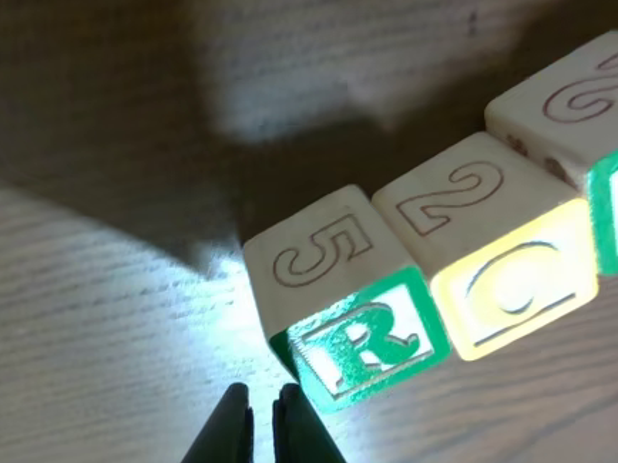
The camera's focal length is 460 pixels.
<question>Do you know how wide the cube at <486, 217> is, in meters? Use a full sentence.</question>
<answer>The cube at <486, 217> is approximately 0.029 m in width.</answer>
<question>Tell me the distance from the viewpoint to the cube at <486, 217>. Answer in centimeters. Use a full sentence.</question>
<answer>Relative to the camera, the cube at <486, 217> sits at a depth of 8.3 cm.</answer>
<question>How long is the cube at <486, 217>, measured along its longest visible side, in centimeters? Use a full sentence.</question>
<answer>Measured along its longest side, the cube at <486, 217> is about 4.0 cm.</answer>
